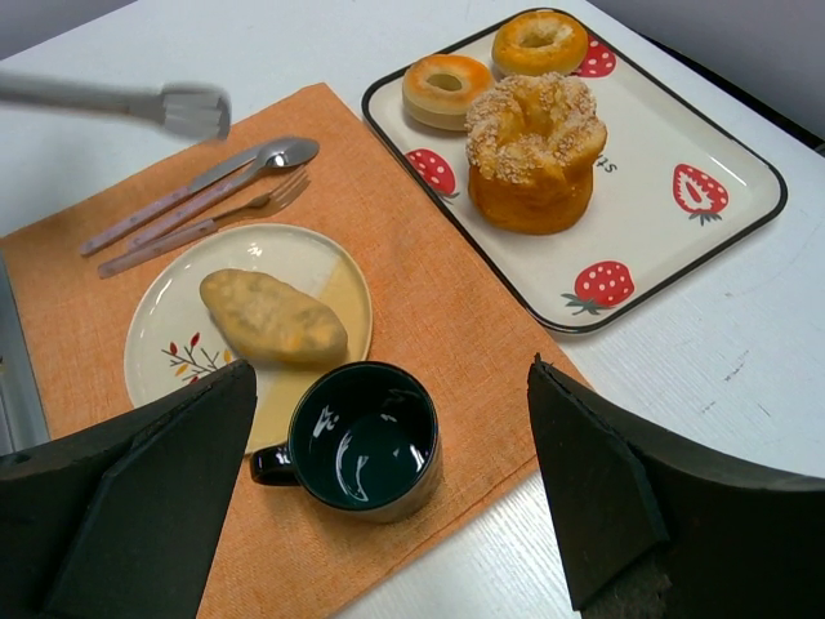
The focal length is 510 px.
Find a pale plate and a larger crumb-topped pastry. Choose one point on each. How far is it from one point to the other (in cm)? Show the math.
Pale plate: at (175, 344), depth ~ 41.6 cm
Larger crumb-topped pastry: at (560, 125), depth ~ 39.7 cm
Gap across the image ~ 35.8 cm
Depth gap = 41.6 - 39.7 = 1.9 cm
Straight-line distance = sqrt(gap across the image**2 + depth gap**2) = sqrt(35.8**2 + 1.9**2) = 35.9 cm
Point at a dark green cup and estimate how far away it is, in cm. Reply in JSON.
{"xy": [362, 448], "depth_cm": 35.8}
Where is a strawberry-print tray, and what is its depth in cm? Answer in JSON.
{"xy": [679, 192], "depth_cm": 44.9}
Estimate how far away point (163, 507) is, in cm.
9.4
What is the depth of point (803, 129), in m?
0.49
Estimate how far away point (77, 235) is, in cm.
48.5
